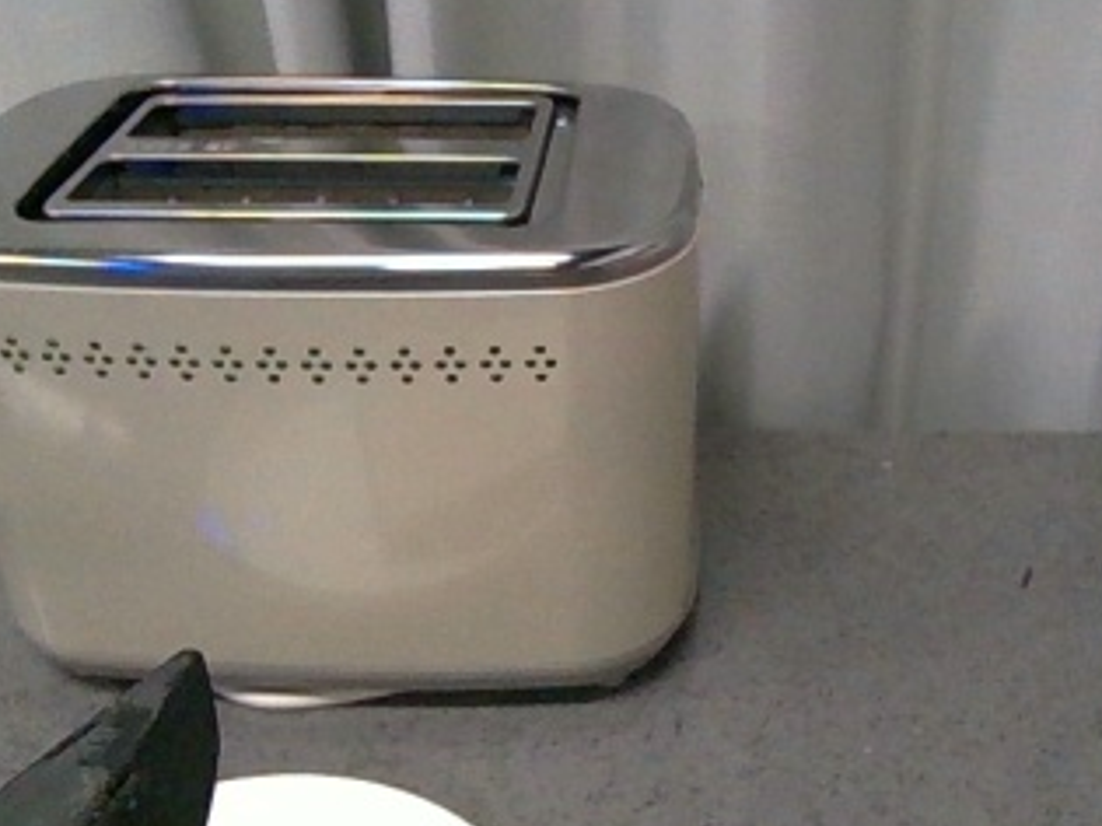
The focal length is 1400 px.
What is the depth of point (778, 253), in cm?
62.5
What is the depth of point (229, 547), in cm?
45.7
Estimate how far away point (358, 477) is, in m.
0.439
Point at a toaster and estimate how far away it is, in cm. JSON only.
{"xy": [320, 362], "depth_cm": 41.7}
